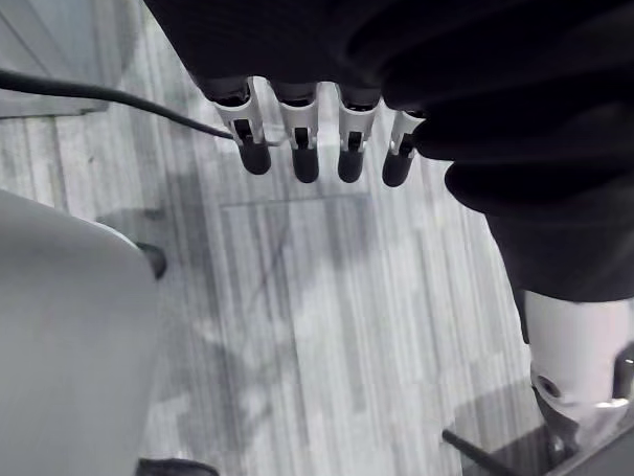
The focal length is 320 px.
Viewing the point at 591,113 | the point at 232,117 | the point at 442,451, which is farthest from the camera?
the point at 442,451

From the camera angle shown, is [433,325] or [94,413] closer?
[94,413]

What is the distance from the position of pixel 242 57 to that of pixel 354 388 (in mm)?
686

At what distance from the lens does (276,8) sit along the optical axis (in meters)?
0.06

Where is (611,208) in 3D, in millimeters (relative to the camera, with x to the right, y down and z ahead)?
(63, -6, 65)

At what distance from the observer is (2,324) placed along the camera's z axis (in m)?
0.12

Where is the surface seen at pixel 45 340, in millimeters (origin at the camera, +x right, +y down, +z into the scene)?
(-117, 44, 140)

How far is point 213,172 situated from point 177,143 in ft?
0.25

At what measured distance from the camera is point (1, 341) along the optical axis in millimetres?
123

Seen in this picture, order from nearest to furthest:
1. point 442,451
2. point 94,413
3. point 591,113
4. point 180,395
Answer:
point 591,113 < point 94,413 < point 180,395 < point 442,451

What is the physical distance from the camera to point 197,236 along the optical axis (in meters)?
0.57

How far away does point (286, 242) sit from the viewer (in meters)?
0.62

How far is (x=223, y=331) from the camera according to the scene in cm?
57.6

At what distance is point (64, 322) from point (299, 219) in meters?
0.49

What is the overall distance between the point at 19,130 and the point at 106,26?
0.22 meters

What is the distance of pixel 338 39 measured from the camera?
6.4 cm

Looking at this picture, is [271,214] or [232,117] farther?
[271,214]

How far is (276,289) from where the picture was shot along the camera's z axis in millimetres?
611

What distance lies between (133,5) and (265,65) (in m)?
0.67

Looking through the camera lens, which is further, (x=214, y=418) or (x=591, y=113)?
(x=214, y=418)

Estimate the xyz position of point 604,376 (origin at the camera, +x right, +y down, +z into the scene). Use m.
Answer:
(0.116, 0.056, 0.121)

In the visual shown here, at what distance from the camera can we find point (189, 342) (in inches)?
21.95

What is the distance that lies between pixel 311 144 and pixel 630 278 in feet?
0.44
